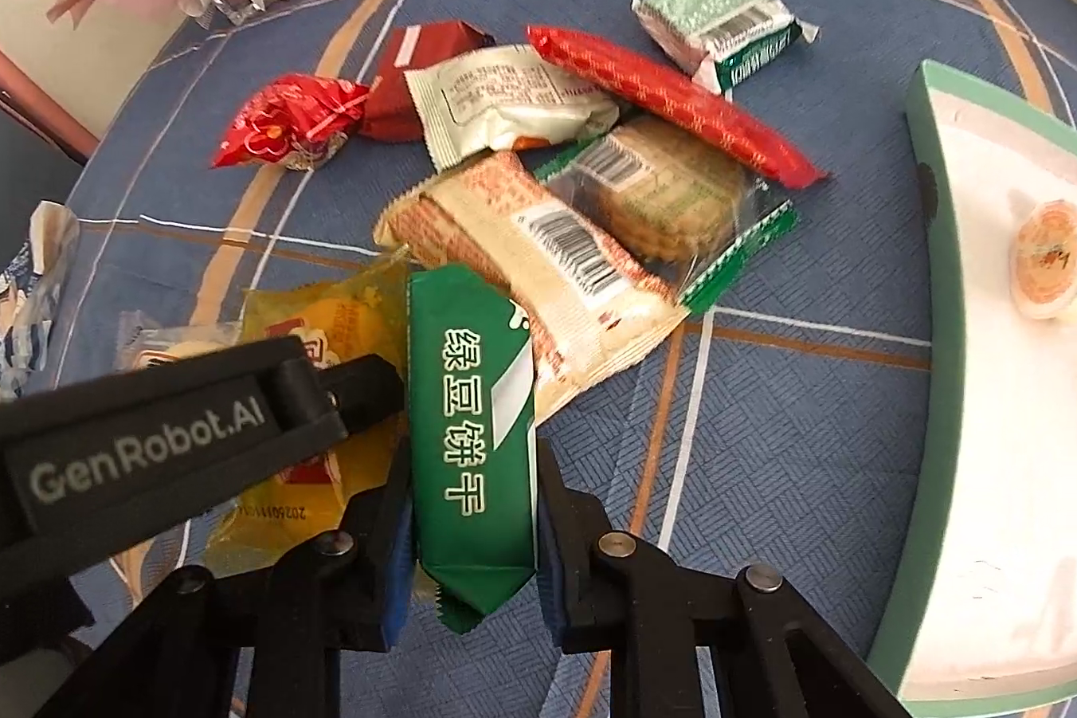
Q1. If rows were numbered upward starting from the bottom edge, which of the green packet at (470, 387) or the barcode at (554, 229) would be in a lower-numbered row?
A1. the green packet

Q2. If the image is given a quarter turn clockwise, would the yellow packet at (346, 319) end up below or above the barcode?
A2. above

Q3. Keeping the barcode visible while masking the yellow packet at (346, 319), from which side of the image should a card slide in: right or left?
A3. left

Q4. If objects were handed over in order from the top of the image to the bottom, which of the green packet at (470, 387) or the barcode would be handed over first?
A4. the barcode

